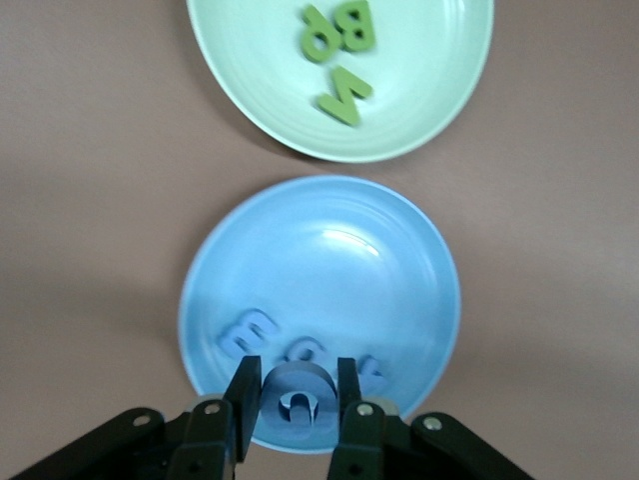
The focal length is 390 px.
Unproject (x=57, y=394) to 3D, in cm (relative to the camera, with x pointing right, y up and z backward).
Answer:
(-17.6, -10.0, -25.5)

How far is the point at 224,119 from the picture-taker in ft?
0.84

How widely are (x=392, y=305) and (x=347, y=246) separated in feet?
0.20

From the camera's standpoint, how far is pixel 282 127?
0.25 metres

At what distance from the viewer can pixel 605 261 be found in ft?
1.14

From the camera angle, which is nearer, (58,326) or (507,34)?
(58,326)

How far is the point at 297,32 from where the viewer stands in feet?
0.83

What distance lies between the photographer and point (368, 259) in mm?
289

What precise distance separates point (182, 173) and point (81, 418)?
0.18 meters

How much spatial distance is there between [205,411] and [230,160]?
0.18m

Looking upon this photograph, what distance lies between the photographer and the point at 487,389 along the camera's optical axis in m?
0.34

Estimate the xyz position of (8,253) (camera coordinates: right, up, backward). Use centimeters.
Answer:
(-19.4, -0.6, -23.6)

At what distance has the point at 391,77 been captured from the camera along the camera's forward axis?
0.27 meters

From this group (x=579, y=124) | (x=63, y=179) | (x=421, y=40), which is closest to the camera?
(x=63, y=179)

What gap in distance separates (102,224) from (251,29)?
156 mm

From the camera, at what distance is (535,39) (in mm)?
300

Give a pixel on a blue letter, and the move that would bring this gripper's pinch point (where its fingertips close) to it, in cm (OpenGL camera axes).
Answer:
(297,401), offset (0.1, 0.3, 1.9)

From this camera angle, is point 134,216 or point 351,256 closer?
point 134,216
